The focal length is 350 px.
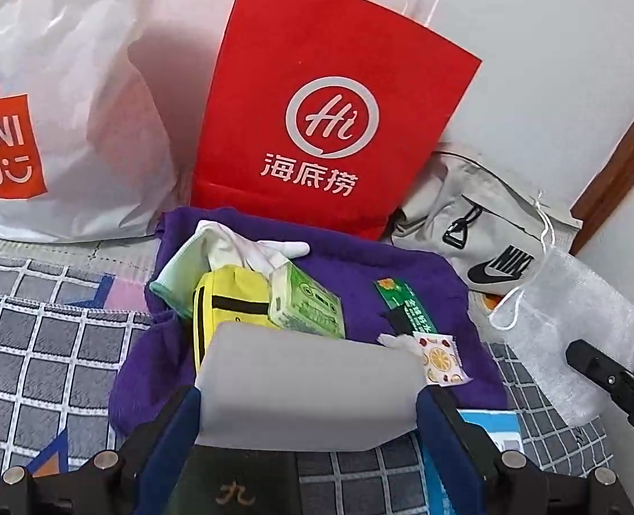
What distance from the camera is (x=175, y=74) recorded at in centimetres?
33.8

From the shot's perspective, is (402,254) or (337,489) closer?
(337,489)

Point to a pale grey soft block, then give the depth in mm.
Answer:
[308,387], 105 mm

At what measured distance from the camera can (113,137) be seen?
22.2cm

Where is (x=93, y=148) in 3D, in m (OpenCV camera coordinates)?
(-0.159, -0.083, 0.206)

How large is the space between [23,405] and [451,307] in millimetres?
445

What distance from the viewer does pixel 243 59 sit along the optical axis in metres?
0.258

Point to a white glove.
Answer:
(257, 247)

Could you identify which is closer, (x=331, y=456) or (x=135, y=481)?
(x=135, y=481)

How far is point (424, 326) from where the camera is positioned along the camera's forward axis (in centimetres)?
37.8

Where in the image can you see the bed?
(2,334)

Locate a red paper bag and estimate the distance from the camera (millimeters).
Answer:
[326,119], 306 millimeters

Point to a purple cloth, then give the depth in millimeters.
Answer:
(417,278), 424 millimeters

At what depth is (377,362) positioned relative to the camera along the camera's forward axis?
0.119 m

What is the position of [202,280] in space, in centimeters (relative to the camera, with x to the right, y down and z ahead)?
(-9.1, 1.7, 26.7)

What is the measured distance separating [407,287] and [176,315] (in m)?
0.275

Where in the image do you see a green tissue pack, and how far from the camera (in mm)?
(308, 301), 280 mm

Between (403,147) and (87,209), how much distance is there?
0.303 meters

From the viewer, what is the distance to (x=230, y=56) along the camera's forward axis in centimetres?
25.4

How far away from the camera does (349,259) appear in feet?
1.322

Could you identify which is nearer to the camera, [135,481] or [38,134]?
[135,481]

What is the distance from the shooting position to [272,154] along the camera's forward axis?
1.073 ft

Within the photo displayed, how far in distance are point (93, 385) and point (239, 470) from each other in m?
0.136
